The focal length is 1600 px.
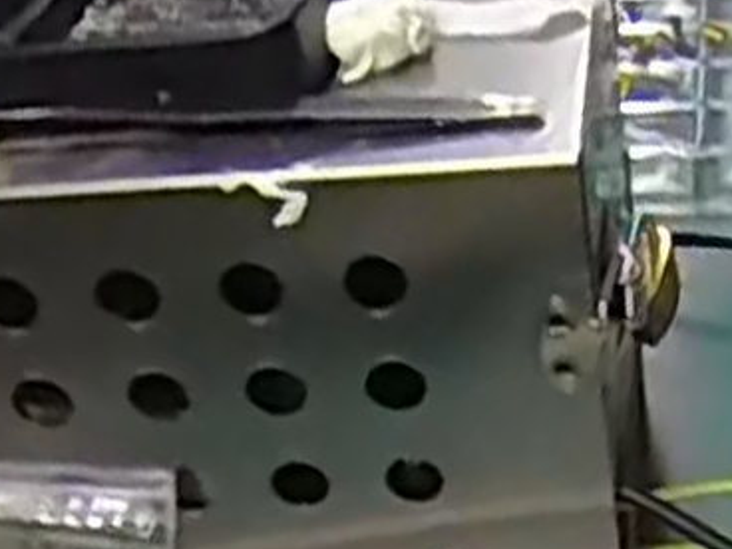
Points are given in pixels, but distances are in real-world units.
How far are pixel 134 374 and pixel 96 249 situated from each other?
0.119 feet

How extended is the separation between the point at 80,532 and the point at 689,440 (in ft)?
0.889

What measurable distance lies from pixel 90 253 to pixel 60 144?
0.028 meters

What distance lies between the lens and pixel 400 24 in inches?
15.87

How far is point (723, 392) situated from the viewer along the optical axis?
59.6 centimetres

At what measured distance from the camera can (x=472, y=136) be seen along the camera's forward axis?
371 mm

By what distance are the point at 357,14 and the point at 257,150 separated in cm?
4.6

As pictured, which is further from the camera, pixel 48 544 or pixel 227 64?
pixel 48 544

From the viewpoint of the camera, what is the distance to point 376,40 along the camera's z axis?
0.403 meters

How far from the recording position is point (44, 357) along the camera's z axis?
40.7 cm

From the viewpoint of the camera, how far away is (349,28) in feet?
1.316

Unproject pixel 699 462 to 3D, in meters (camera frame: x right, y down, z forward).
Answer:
(0.130, 0.074, 0.615)

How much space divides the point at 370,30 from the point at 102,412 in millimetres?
117

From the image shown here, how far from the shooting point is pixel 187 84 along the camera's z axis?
15.39 inches

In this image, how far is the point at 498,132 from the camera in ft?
1.216

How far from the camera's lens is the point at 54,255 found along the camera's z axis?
39.0 cm

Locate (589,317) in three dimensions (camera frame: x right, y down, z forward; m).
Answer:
(0.052, 0.010, 0.372)

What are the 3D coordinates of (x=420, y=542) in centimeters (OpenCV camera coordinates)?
(1.5, 7.6, 45.5)

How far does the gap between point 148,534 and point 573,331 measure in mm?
127
